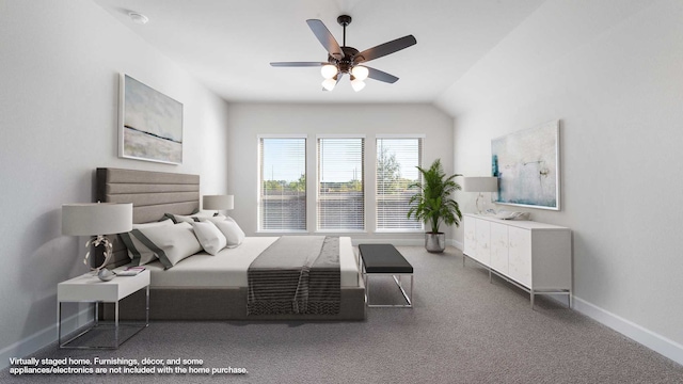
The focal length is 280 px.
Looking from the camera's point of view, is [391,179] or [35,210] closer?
[35,210]

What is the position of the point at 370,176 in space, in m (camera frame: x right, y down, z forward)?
(0.61, -0.32, 5.87)

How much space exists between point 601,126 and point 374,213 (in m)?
3.82

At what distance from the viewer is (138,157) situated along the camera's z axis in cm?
306

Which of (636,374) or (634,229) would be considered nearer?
(636,374)

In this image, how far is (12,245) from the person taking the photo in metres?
2.00

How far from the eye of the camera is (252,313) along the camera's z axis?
259 cm

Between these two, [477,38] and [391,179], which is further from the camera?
[391,179]

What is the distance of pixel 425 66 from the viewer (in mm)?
4016

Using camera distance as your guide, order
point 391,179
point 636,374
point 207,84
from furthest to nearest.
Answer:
point 391,179 > point 207,84 > point 636,374

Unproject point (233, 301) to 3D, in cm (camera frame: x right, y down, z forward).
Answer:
(-100, 101, 261)

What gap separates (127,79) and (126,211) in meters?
1.59

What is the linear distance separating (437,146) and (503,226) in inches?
111

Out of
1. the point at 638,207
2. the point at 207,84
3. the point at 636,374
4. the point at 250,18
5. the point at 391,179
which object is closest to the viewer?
the point at 636,374

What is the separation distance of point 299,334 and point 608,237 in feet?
9.39

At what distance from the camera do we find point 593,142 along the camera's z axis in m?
2.67

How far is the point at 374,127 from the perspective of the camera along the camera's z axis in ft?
19.0

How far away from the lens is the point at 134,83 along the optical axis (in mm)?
3029

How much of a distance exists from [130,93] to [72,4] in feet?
2.63

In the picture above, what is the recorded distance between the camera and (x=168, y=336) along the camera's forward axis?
236 centimetres

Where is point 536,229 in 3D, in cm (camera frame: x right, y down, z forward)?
(197, 38, 286)

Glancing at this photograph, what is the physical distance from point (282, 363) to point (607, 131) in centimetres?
335

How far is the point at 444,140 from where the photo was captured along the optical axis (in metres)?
5.87
